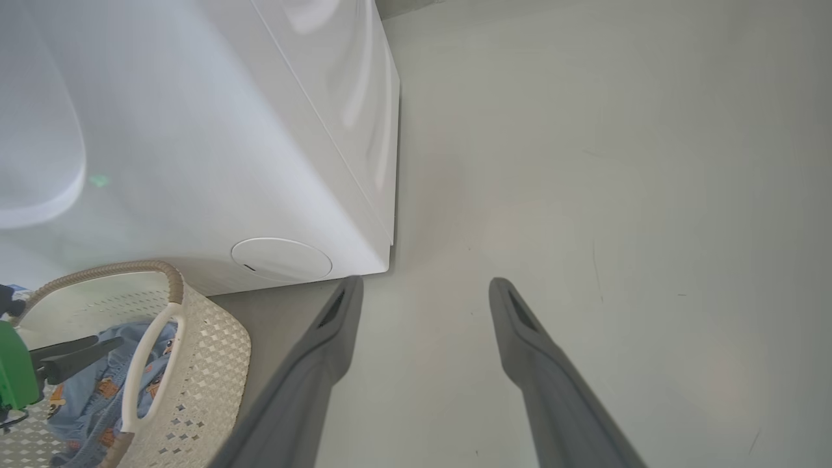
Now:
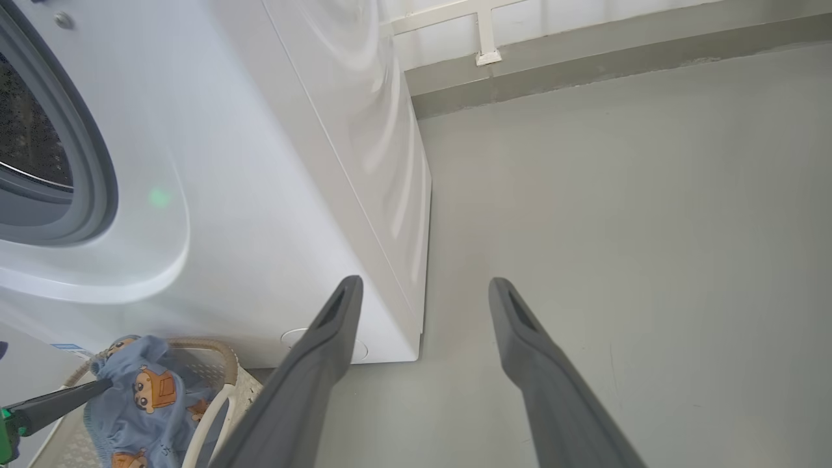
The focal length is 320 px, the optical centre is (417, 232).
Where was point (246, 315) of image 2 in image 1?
[182, 227]
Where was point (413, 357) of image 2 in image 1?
[384, 269]
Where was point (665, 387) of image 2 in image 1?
[651, 278]
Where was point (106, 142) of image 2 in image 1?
out of view
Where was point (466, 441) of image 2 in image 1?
[441, 345]
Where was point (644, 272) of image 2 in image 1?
[632, 164]
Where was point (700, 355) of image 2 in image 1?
[689, 245]
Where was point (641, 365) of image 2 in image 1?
[626, 258]
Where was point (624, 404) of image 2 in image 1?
[606, 298]
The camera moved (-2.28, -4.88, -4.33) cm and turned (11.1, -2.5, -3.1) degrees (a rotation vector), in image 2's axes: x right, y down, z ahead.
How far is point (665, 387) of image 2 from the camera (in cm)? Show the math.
In image 1: (651, 278)
Lens distortion: too large to triangulate
Estimated depth: about 33.4 cm
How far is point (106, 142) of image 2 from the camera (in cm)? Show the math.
In image 1: out of view, so can't triangulate
Estimated depth: about 21.7 cm
